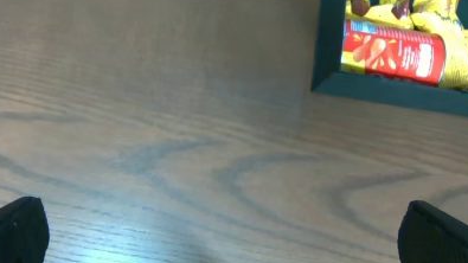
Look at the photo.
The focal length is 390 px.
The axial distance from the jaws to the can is 26 centimetres.
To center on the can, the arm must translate right.
